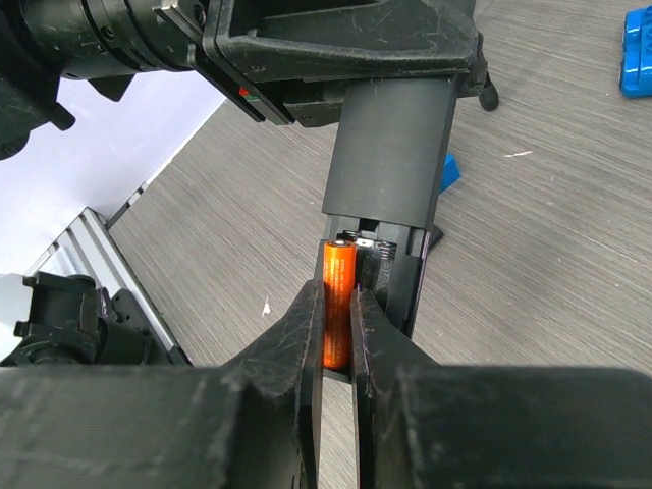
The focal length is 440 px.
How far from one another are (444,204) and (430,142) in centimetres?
29.5

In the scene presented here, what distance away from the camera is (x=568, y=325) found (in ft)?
1.07

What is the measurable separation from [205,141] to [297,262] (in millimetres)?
284

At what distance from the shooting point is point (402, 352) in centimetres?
8.7

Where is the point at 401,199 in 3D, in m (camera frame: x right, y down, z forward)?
(0.024, -0.014, 0.137)

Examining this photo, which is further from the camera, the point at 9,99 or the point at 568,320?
the point at 568,320

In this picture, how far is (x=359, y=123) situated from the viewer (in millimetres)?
147

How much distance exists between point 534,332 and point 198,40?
30.9 cm

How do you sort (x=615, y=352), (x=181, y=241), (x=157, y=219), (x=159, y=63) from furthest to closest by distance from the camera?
(x=157, y=219)
(x=181, y=241)
(x=615, y=352)
(x=159, y=63)

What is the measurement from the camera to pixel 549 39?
0.45 meters

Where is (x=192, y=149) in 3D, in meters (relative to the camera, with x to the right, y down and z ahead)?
(-0.196, -0.140, 0.656)

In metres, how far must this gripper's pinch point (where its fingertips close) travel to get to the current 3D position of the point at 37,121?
0.17

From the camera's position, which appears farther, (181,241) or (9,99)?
(181,241)

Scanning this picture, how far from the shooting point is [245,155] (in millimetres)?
590

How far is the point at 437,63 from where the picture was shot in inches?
5.30

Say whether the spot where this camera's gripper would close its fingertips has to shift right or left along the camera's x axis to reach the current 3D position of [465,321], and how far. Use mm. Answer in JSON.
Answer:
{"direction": "right", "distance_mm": 112}

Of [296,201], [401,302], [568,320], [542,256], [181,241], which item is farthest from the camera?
[181,241]

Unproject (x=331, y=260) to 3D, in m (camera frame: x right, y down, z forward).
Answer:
(0.002, 0.005, 0.137)

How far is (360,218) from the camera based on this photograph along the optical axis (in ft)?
0.47

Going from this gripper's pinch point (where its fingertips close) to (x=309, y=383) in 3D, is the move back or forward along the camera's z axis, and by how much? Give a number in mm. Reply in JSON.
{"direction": "back", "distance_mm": 62}

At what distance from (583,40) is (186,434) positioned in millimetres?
525

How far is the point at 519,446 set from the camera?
1.18 inches

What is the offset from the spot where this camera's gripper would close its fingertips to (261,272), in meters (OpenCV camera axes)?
(-0.075, 0.014, 0.342)

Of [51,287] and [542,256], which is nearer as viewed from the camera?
[542,256]

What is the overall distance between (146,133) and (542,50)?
0.57 metres

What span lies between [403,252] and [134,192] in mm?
660

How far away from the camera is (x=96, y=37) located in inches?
7.56
